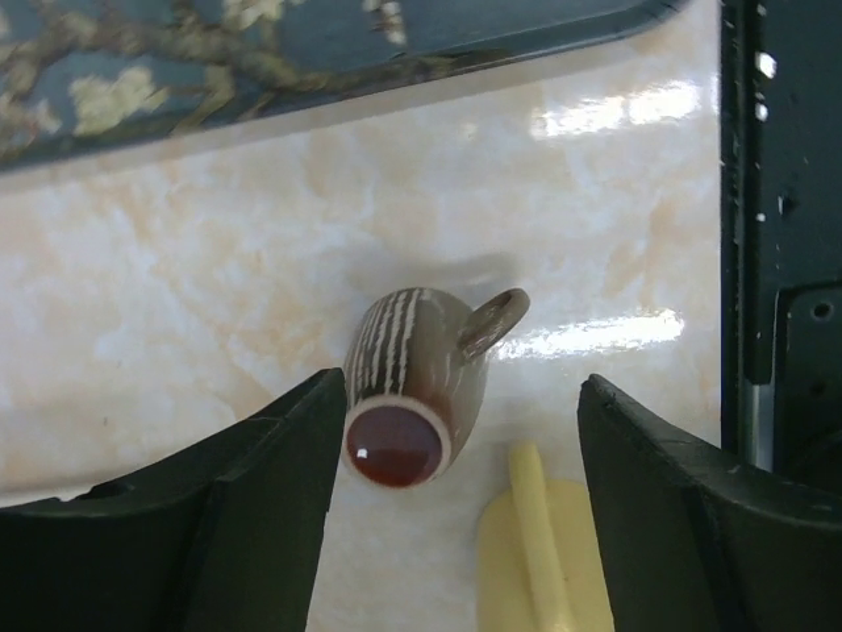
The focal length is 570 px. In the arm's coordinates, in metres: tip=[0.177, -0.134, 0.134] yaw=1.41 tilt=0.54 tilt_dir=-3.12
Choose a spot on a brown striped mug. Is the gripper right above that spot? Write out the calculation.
Brown striped mug: at (415, 381)
Going straight down, the gripper lands at: (486, 268)
Offset right in the picture ≈ -0.020 m
Offset up in the picture ≈ -0.021 m
Picture right, in the arm's axes = (cos(yaw), sin(yaw)) = (cos(1.41), sin(1.41)) = (0.160, 0.987)
Picture up, in the arm's axes = (-sin(yaw), cos(yaw)) = (-0.987, 0.160)
Move = offset right * picture right + offset up * picture up = -0.020 * (0.160, 0.987) + (-0.021) * (-0.987, 0.160) = (0.018, -0.023) m
Goal = tip + move = (0.177, -0.134) + (0.018, -0.023) = (0.195, -0.157) m
Length of the move = sqrt(0.018^2 + (-0.023)^2) = 0.029 m
Lined up (within 0.02 m)? 0.029 >= 0.02, so no
